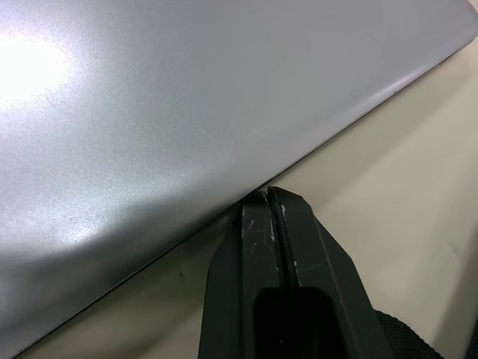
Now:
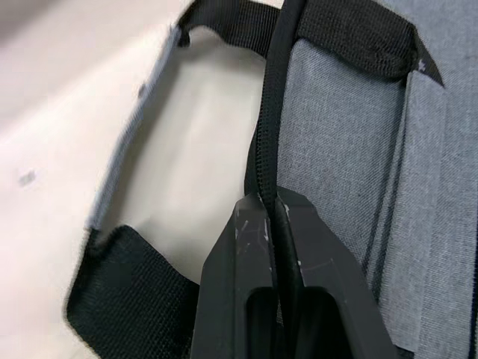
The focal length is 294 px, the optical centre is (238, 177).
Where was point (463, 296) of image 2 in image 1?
out of view
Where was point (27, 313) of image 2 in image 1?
out of view
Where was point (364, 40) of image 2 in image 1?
out of view
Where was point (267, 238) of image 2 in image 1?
on the gripper
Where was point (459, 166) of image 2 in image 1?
out of view
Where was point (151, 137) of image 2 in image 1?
out of view
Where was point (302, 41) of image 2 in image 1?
out of view
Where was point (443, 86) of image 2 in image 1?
out of view
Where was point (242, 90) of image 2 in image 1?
out of view
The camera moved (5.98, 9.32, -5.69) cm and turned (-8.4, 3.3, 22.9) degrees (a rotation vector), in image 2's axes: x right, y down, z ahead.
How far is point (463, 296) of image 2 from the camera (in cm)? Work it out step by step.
In image 1: out of view, so can't triangulate
Depth by eye: about 9.2 cm
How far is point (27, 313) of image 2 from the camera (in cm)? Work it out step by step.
In image 1: out of view, so can't triangulate
Depth by eye: about 9.6 cm
